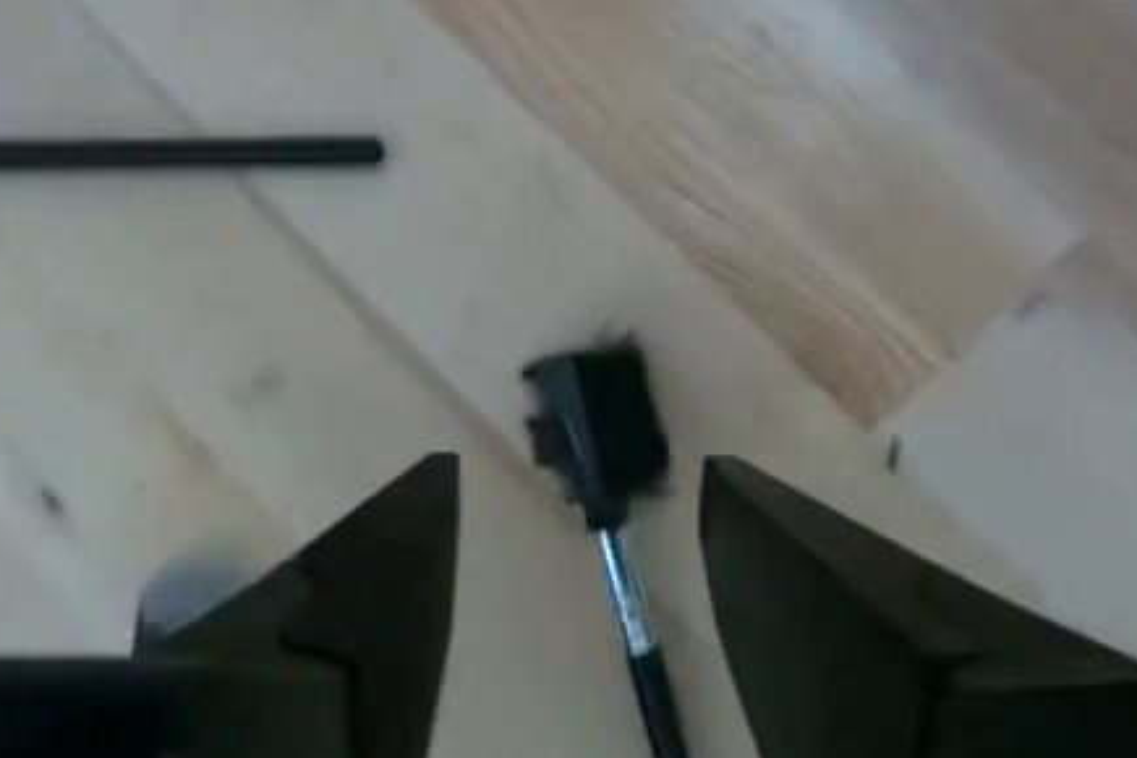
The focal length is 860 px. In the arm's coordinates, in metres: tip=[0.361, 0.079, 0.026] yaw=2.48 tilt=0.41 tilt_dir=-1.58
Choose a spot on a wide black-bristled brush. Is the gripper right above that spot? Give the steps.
Wide black-bristled brush: at (602, 466)
Spot straight below the gripper: (616, 453)
Error right in the picture ≈ -0.002 m
Error up in the picture ≈ -0.002 m
Picture right, in the arm's axes = (cos(yaw), sin(yaw)) = (cos(2.48), sin(2.48)) = (-0.789, 0.614)
Picture up, in the arm's axes = (-sin(yaw), cos(yaw)) = (-0.614, -0.789)
Move = error right · picture right + error up · picture up = -0.002 · (-0.789, 0.614) + (-0.002) · (-0.614, -0.789) = (0.003, 0.000) m
Goal = tip + move = (0.361, 0.079) + (0.003, 0.000) = (0.364, 0.079) m
Distance to move = √(0.003² + 0.000²) = 0.003 m
Lined up (within 0.02 m)? 0.003 < 0.02, so yes
